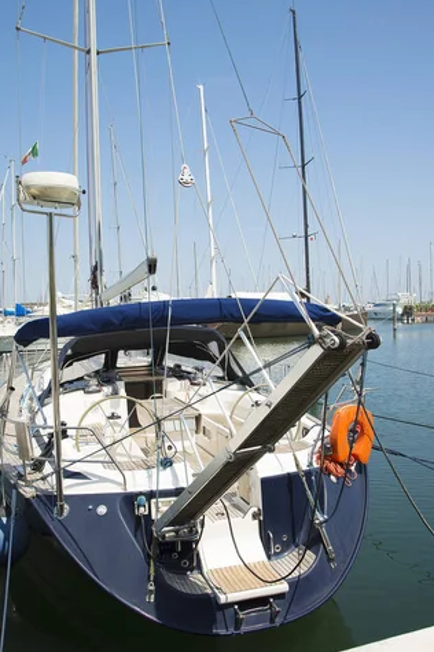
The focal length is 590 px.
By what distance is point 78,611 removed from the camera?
512cm

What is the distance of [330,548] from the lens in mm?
5121

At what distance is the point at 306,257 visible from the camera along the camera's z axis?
23220mm

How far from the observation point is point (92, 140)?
33.8ft

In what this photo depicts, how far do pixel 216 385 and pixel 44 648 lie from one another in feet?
12.6

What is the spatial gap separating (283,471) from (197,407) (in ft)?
6.71

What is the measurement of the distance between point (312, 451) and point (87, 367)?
4.57 m

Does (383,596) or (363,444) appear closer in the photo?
(363,444)

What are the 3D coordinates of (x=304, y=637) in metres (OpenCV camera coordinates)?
(0.79, 2.84, 5.34)

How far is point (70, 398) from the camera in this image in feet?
24.3

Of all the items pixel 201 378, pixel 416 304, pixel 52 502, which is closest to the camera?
pixel 52 502

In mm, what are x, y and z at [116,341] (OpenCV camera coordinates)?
(-1466, 233, 8543)

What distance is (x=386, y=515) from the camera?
8.54 metres

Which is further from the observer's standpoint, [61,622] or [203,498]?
[61,622]

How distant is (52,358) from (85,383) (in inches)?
163

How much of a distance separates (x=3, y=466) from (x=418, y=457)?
26.7 feet

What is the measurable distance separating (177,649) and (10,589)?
229cm

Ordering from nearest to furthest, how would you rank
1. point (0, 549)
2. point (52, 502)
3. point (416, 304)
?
point (52, 502), point (0, 549), point (416, 304)

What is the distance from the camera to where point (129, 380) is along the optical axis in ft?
27.7

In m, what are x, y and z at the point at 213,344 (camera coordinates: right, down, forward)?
(-0.05, 0.29, 9.01)

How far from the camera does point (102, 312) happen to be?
20.2 ft

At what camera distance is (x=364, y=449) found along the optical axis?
206 inches

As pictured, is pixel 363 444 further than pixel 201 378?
No
